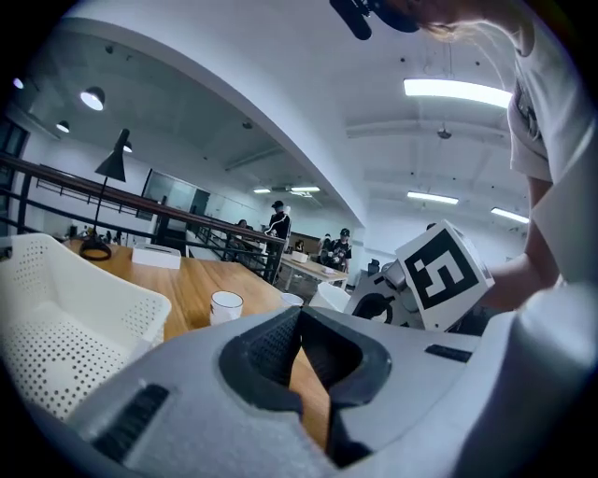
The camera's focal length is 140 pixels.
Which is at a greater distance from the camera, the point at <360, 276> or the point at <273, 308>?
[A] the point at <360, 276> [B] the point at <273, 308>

[A]

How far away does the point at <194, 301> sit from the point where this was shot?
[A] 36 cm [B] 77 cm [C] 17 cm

[A]

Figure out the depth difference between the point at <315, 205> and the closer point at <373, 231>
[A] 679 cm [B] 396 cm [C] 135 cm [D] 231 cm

[C]

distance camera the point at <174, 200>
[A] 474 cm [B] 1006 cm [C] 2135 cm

[A]

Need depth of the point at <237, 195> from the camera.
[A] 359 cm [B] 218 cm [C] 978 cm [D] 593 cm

[D]

